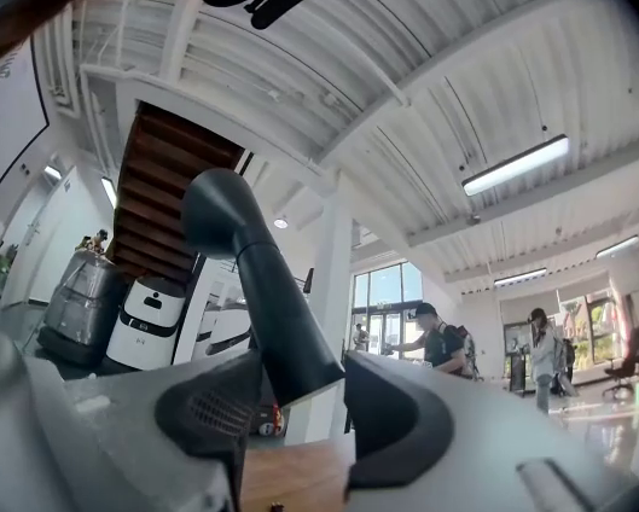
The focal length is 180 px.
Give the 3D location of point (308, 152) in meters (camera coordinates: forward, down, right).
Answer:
(1.705, -1.044, -0.097)

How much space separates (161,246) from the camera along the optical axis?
2.068 meters

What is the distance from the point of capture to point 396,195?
2.207m

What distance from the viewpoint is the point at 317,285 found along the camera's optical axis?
1508mm

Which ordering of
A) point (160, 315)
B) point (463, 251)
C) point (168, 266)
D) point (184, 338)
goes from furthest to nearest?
point (463, 251), point (168, 266), point (160, 315), point (184, 338)

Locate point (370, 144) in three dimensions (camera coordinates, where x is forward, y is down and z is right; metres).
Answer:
(1.667, -1.124, 0.524)

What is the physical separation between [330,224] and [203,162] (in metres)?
1.561

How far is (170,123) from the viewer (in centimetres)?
128.3

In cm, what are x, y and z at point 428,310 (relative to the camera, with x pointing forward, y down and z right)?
(152.5, 49.7, 100.8)

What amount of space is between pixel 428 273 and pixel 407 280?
4001 millimetres

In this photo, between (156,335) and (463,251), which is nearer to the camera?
(156,335)

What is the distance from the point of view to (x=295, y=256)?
722.4 cm

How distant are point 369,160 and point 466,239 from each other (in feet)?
7.317

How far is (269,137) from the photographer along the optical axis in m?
1.460

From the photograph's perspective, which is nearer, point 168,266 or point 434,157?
point 434,157

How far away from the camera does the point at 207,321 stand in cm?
189.0

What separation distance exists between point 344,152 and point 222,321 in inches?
72.80

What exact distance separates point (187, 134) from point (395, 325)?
25.790 feet

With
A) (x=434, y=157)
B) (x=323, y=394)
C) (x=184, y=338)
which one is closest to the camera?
(x=184, y=338)

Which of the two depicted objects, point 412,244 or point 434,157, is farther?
point 412,244

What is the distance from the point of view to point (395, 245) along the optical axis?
2764mm

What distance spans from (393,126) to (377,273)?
7.509 metres

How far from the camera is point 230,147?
1.658 meters
